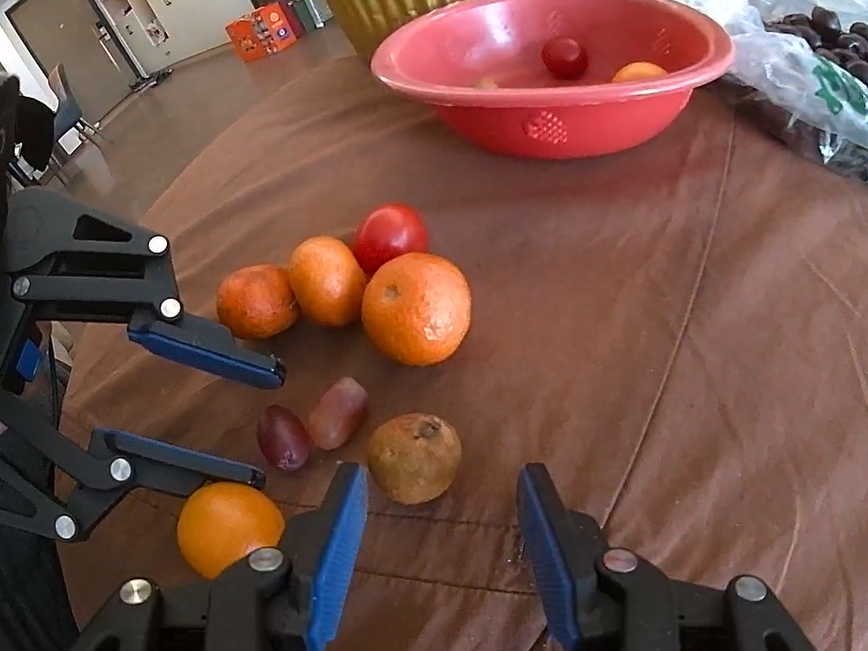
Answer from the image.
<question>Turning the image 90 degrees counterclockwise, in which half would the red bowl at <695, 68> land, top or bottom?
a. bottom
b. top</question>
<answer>b</answer>
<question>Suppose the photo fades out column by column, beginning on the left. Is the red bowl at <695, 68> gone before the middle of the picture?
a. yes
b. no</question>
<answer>b</answer>
